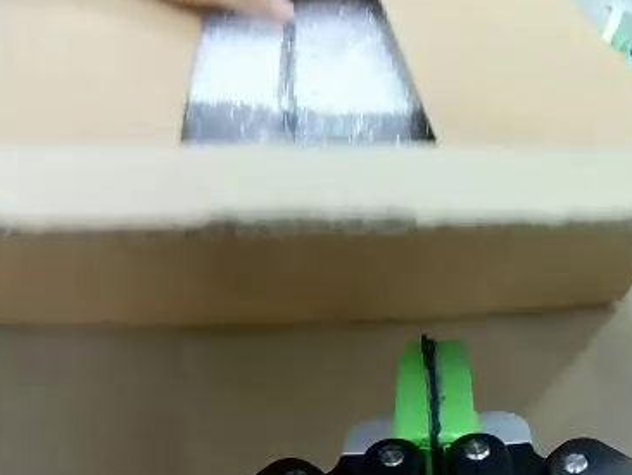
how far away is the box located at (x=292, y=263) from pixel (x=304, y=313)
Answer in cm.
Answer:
They're about 3.9 cm apart.
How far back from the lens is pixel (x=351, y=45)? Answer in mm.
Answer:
Approximately 342 mm.
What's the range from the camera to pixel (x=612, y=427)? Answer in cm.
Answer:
That's 26.8 cm.
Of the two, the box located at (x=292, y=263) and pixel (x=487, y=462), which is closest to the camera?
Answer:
Pixel (x=487, y=462) is the nearer one.
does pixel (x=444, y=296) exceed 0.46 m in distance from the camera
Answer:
No.
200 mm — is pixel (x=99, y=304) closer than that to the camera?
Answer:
No.
